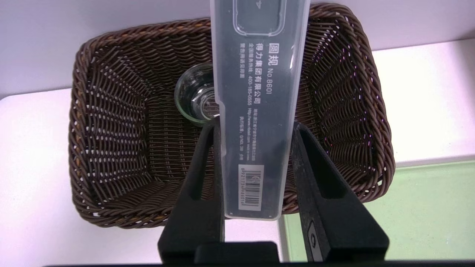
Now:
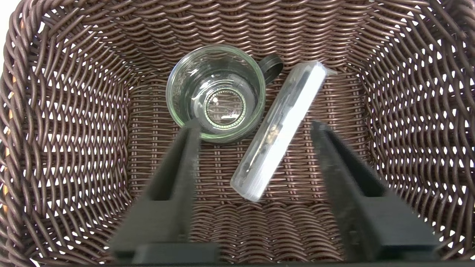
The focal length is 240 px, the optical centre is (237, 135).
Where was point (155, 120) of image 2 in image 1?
[165, 120]
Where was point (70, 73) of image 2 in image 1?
[109, 89]
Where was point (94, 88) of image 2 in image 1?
[123, 99]
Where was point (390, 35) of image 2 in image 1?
[318, 48]
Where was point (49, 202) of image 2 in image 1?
[101, 173]
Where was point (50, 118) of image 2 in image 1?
[99, 117]
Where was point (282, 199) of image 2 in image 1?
hidden
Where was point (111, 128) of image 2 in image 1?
[135, 127]
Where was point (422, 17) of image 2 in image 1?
[331, 35]
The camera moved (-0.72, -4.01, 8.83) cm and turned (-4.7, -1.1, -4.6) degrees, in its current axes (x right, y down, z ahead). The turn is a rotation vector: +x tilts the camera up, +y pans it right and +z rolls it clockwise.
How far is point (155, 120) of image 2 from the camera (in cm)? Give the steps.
In image 1: (165, 120)
Lens distortion: small
Without the rotation = (165, 120) rotated by (4.7, 1.1, 4.6) degrees = (172, 95)
Parallax in y = 95 - 120 = -25 px
Pixels from centre = 95 - 135 = -40 px
Depth = (focal length * move down - pixels from centre * move ahead) / parallax = (240 * (-4.01) - (-40) * 8.83) / (-25) = (-962.4 - (-353.2)) / (-25) = -609.2 / (-25) = 24.4 cm
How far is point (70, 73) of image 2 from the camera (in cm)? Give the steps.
In image 1: (109, 89)
Lens distortion: small
Without the rotation = (109, 89) rotated by (4.7, 1.1, 4.6) degrees = (117, 59)
Parallax in x = 117 - 70 = 47 px
Pixels from centre = 117 - 237 = -120 px
Depth = (focal length * move right - pixels from centre * move ahead) / parallax = (240 * (-0.72) - (-120) * 8.83) / 47 = (-172.8 - (-1059.6)) / 47 = 886.8 / 47 = 18.9 cm
